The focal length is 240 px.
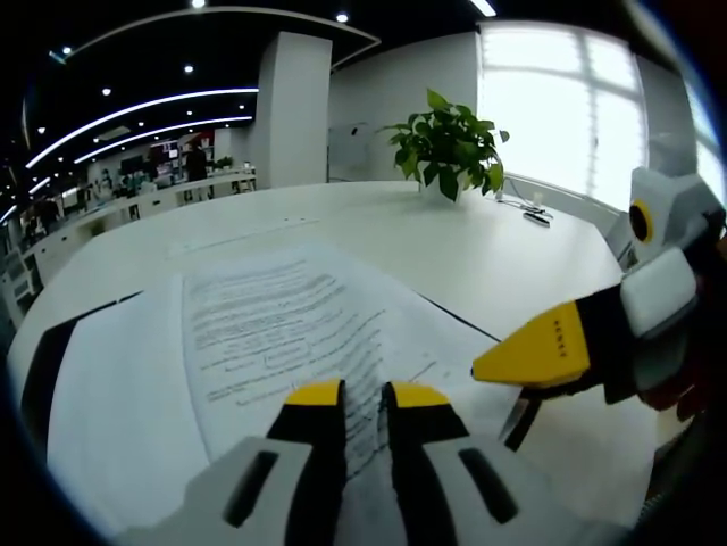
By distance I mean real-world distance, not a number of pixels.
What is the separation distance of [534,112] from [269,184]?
2795mm

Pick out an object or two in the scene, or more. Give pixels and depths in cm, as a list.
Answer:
- potted plant [448, 142]: 57.4 cm
- printed page [273, 317]: 16.5 cm

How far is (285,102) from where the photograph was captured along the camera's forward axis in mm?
2039

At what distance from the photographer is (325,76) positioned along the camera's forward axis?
2139mm

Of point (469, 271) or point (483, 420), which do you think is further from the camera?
point (469, 271)

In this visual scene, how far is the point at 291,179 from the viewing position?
2.509m

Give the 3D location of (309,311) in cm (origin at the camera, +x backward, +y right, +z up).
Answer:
(-17.6, -4.3, -2.9)

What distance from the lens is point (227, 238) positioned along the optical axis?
352 millimetres

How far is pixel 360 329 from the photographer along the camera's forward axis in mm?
159

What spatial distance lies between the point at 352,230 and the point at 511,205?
0.883 m

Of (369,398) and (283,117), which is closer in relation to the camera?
(369,398)

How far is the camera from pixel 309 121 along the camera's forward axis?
2326 millimetres

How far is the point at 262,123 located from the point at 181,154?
8.681 ft

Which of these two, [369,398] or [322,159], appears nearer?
[369,398]

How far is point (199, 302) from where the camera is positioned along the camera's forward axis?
0.570 feet

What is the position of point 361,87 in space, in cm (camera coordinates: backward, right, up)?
(-271.1, -6.4, 269.8)

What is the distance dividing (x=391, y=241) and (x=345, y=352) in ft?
0.781

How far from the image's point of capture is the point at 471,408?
99mm
